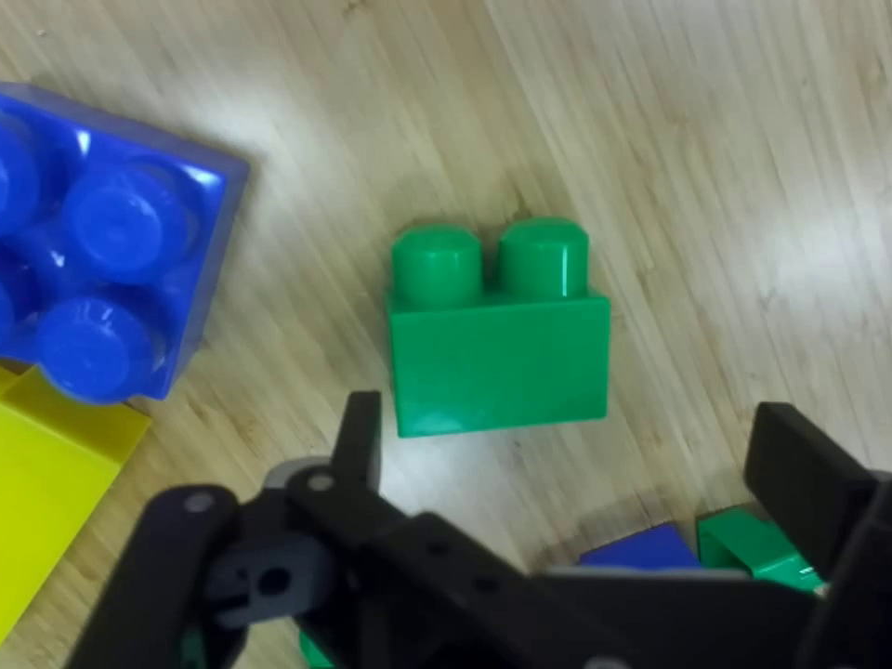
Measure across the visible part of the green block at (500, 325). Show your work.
Physical size ≈ 6.2 cm
Edges: (388, 333), (610, 318)
Apparent size = √((610 - 388)² + (333 - 318)²) = 223 px
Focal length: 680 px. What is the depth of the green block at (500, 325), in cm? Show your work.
Distance = focal length · physical size / apparent size = 680 · 6.2 / 223 = 18.9 cm
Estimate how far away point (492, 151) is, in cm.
20.4
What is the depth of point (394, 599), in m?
0.090
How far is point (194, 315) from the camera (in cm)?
18.0
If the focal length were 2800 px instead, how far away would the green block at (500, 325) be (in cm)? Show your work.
Distance = focal length · physical size / apparent size = 2800 · 6.2 / 223 = 77.8 cm
